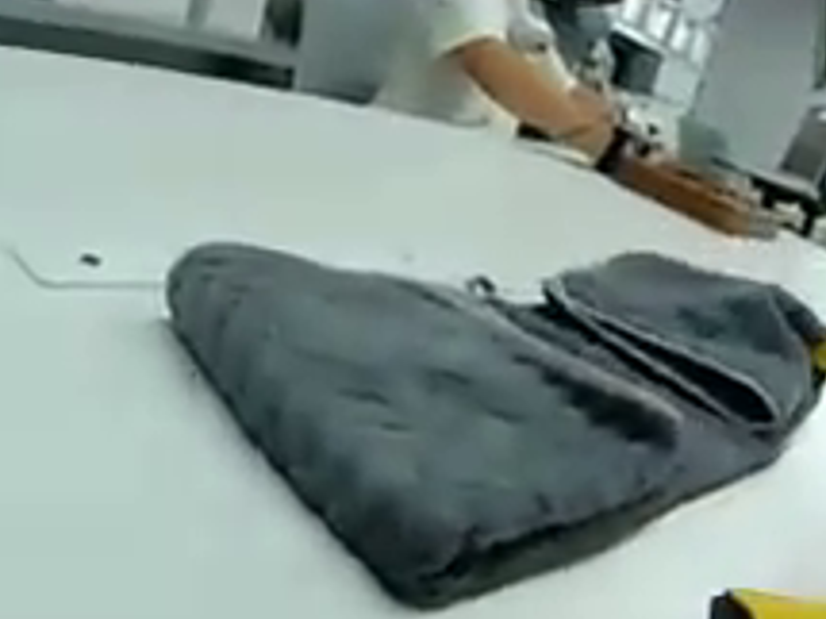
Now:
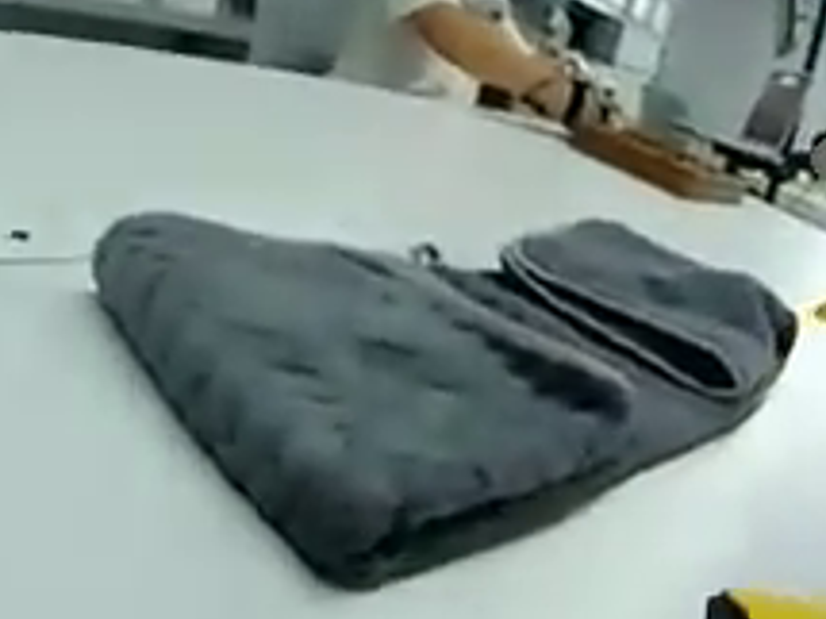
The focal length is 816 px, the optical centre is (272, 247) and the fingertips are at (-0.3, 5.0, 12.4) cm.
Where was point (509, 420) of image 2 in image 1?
[566, 450]
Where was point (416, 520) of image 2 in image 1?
[483, 544]
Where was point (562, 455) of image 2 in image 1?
[616, 484]
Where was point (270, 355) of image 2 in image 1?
[341, 384]
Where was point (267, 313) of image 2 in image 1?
[336, 343]
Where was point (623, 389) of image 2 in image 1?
[673, 419]
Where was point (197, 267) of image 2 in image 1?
[269, 297]
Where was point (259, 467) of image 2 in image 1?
[334, 491]
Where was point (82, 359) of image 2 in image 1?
[153, 384]
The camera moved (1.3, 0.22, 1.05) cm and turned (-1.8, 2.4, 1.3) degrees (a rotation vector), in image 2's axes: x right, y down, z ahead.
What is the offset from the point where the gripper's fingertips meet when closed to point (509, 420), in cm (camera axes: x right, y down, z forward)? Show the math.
Same point in image 1: (566, 450)
Lens distortion: too large to triangulate
Depth by eye ≈ 25.9 cm
Right of the camera ≈ 7.9 cm
Down from the camera ≈ 5.8 cm
From the fingertips = (right, down, depth) − fingertips = (7.9, 5.8, 25.9) − (-0.3, 5.0, 12.4) = (8.2, 0.8, 13.5) cm
Is that point where the fingertips would close? no
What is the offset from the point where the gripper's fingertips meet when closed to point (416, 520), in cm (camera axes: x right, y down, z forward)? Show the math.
Same point in image 1: (483, 544)
Lens distortion: too large to triangulate
Depth by eye ≈ 20.3 cm
Right of the camera ≈ 3.8 cm
Down from the camera ≈ 7.2 cm
From the fingertips = (right, down, depth) − fingertips = (3.8, 7.2, 20.3) − (-0.3, 5.0, 12.4) = (4.1, 2.2, 7.9) cm
Is that point where the fingertips would close? no
